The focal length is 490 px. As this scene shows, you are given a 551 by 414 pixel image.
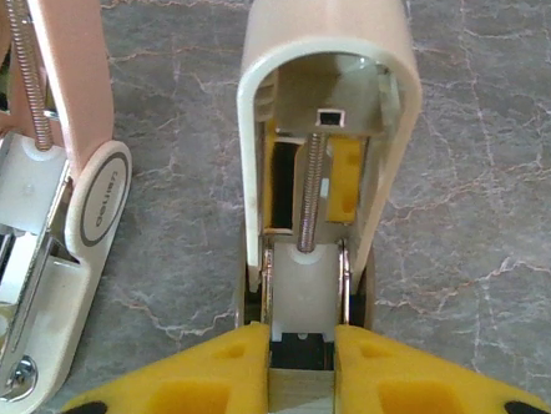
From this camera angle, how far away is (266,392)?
75mm

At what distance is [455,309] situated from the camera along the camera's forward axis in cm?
11.9

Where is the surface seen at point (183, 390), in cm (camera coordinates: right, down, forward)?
(-1.3, 2.7, 7.4)

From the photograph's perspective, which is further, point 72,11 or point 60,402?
point 60,402

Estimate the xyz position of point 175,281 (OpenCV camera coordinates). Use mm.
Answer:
(-24, 17, 120)

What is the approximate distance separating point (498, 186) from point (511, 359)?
42 millimetres

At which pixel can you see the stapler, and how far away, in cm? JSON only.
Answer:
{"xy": [25, 296], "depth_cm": 10.2}

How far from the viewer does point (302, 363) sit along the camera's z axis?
3.78 inches

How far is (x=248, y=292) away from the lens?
99 mm

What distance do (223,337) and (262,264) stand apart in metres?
0.015

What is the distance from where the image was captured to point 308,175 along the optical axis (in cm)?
7.8

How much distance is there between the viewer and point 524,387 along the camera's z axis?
118 millimetres

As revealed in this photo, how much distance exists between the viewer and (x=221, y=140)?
0.398ft

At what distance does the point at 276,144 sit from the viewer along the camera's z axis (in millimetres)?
75

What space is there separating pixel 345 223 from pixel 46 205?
0.196 feet

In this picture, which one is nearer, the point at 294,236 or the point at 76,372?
the point at 294,236

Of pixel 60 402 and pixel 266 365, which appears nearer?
pixel 266 365

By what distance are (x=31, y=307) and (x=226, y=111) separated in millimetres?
61
